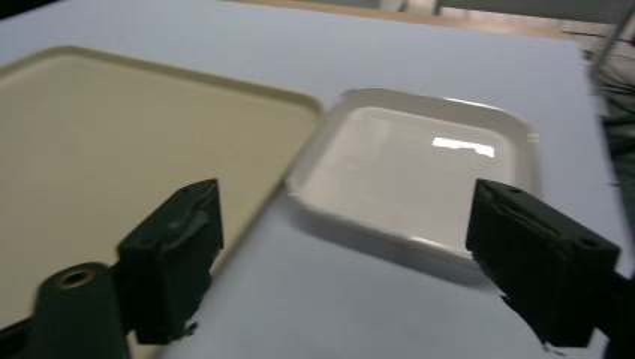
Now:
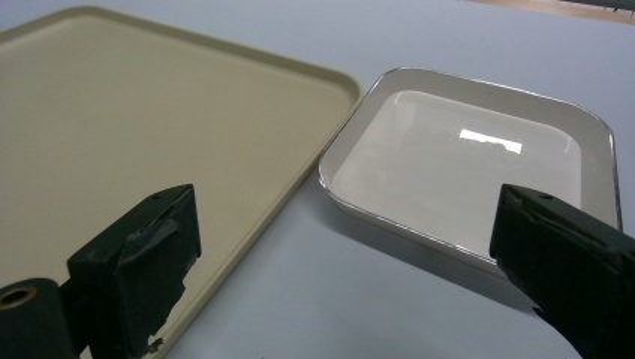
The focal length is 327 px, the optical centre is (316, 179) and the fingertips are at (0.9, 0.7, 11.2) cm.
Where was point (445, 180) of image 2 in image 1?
[402, 183]
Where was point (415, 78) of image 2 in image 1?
[372, 96]
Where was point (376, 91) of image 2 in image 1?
[338, 110]
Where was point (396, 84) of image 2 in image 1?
[355, 102]
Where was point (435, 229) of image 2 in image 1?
[404, 228]
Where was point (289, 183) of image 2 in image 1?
[263, 195]
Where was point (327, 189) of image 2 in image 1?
[298, 197]
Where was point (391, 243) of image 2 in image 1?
[364, 242]
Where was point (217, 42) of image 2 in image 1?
[191, 73]
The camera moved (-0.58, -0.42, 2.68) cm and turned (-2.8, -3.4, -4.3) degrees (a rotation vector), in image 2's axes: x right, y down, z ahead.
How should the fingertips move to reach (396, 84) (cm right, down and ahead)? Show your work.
Same point in image 1: (355, 102)
Lens distortion: small
With the camera's turn undone = (355, 102) rotated by (2.8, 3.4, 4.3) degrees = (382, 88)
Parallax in x = 382 − 396 = -14 px
Pixels from centre = 382 − 316 = 66 px
Depth = (focal length × move right − pixels from centre × move ahead) ÷ parallax = (327 × (-0.58) − 66 × 2.68) ÷ (-14) = (-189.66 − 176.88) ÷ (-14) = -366.54 ÷ (-14) = 26.2 cm
Right of the camera = (x − centre x) × depth ÷ focal length = (396 − 316) × 26.2 ÷ 327 = 6.4 cm
Down from the camera = (y − centre y) × depth ÷ focal length = (84 − 179) × 26.2 ÷ 327 = -7.6 cm
From the fingertips = (right, down, depth) − fingertips = (6.4, -7.6, 26.2) − (0.9, 0.7, 11.2) = (5.5, -8.3, 15.0) cm
Is that point where the fingertips would close? no
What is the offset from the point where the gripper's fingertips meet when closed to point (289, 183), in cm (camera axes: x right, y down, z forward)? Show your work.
Same point in image 1: (263, 195)
Lens distortion: small
With the camera's turn undone = (263, 195) rotated by (2.8, 3.4, 4.3) degrees = (282, 176)
Parallax in x = 282 − 289 = -7 px, too small to triangulate
Estimated depth ≈ 18.9 cm
Right of the camera = (x − centre x) × depth ÷ focal length = (289 − 316) × 18.9 ÷ 327 = -1.6 cm
Down from the camera = (y − centre y) × depth ÷ focal length = (183 − 179) × 18.9 ÷ 327 = 0.2 cm
From the fingertips = (right, down, depth) − fingertips = (-1.6, 0.2, 18.9) − (0.9, 0.7, 11.2) = (-2.5, -0.5, 7.7) cm
Is that point where the fingertips would close? no
